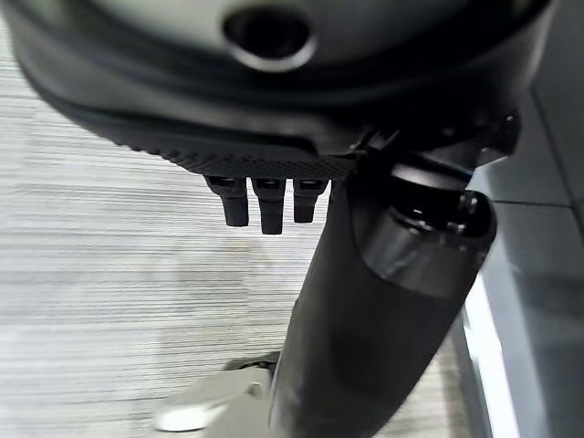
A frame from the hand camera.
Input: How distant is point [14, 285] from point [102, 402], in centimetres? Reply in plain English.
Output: Straight line: 28cm.
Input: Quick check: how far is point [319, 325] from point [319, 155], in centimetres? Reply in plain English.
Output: Somewhere around 5cm.
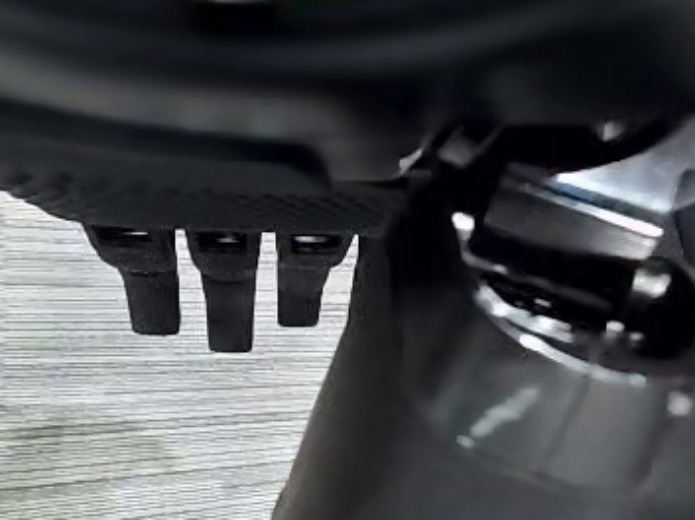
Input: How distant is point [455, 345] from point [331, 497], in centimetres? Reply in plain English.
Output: Straight line: 3cm.
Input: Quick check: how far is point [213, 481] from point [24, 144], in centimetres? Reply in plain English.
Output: Somewhere around 60cm.
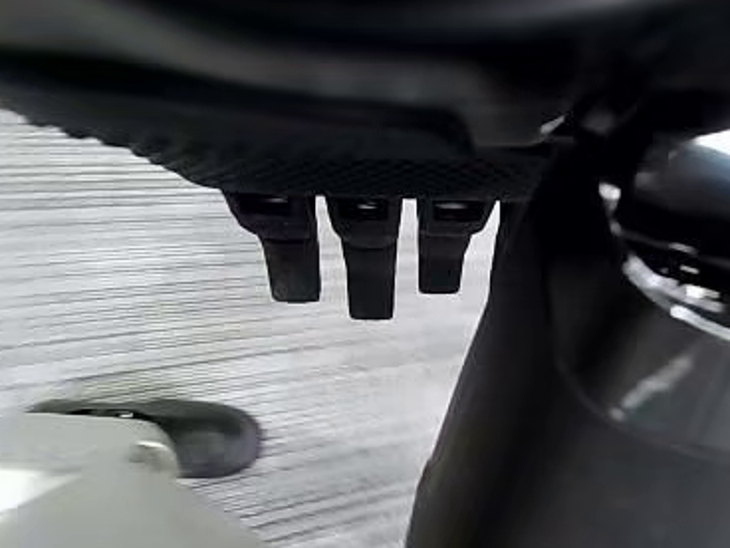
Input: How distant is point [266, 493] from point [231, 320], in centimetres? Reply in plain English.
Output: Straight line: 18cm.
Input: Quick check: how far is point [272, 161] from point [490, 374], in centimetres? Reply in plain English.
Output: Somewhere around 4cm.
